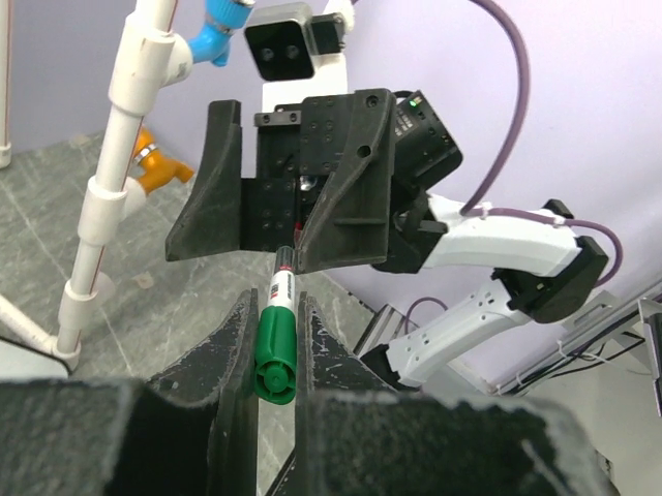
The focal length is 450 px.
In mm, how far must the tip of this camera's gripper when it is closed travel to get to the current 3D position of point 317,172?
149

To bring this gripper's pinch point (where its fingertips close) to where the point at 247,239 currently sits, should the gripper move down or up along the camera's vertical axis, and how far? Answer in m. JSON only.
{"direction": "up", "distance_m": 0.024}

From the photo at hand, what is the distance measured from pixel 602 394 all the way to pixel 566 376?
9.6 cm

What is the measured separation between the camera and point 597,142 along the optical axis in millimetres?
735

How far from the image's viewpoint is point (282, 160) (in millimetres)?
306

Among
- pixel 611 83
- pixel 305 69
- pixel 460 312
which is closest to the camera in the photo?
pixel 305 69

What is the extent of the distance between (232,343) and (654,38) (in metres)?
0.801

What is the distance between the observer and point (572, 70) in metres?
0.706

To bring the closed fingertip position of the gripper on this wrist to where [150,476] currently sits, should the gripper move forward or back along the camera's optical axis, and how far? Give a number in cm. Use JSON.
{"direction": "back", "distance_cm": 11.0}

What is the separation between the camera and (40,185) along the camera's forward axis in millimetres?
757

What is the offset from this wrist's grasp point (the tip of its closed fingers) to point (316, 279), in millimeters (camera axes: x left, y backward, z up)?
(18, -794, -48)

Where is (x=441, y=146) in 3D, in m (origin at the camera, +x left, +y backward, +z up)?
(-0.082, -0.342, 0.077)

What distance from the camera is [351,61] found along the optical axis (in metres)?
0.803

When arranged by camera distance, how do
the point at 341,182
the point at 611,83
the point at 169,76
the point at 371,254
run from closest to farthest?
the point at 341,182
the point at 371,254
the point at 169,76
the point at 611,83

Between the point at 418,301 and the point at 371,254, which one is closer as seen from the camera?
the point at 371,254

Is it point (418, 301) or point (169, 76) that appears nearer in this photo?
point (169, 76)

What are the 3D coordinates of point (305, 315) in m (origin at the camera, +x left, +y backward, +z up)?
(0.007, -0.115, -0.018)

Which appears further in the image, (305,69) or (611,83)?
(611,83)

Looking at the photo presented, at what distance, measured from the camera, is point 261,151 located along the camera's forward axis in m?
0.313

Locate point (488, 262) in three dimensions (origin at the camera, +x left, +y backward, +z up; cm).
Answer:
(-16.2, -47.1, -1.6)

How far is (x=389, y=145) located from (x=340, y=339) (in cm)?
63.9

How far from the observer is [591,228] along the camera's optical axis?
0.758m

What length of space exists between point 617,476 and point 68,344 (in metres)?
1.149

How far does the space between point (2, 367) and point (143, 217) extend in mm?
410

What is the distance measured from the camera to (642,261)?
2.582 feet

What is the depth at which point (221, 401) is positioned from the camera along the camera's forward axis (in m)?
0.060

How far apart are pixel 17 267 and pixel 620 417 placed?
1172 mm
